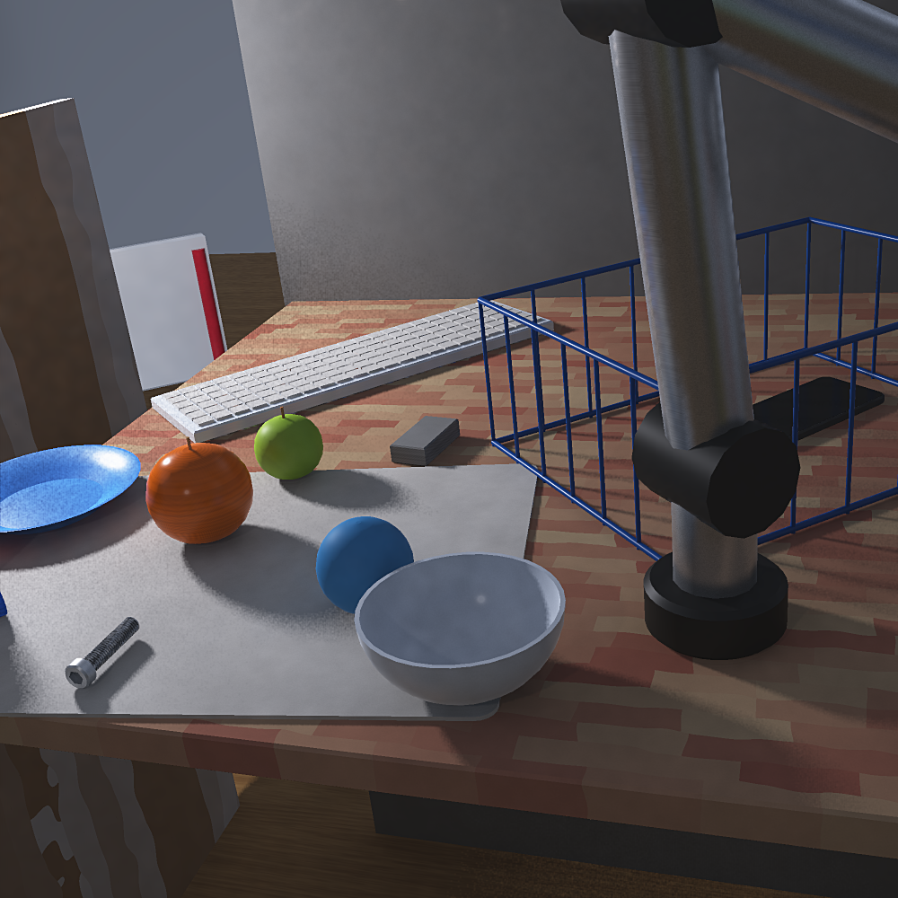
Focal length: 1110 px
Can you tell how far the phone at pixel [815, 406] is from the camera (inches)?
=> ~38.8 in
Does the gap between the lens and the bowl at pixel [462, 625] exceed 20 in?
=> yes
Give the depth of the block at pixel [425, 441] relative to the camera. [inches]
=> ~38.7 in
